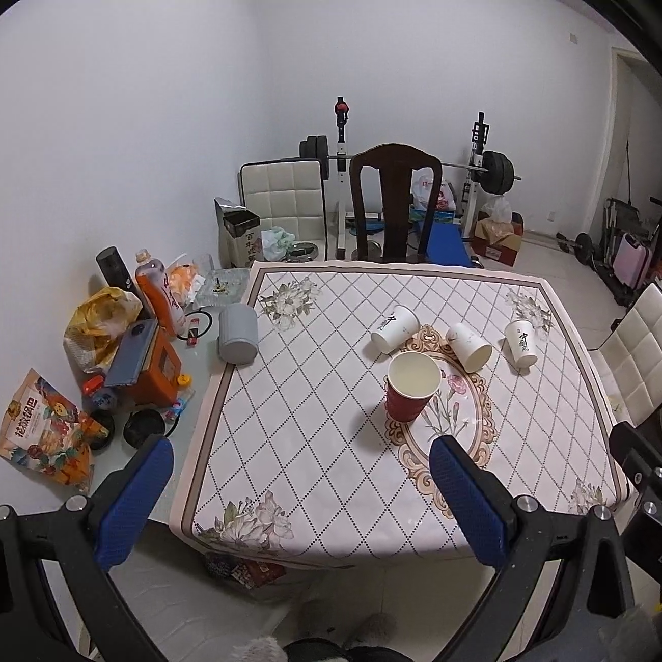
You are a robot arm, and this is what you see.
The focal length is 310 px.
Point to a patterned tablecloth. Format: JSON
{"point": [297, 433]}
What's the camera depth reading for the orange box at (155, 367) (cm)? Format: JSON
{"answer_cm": 53.3}
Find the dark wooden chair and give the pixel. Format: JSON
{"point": [394, 199]}
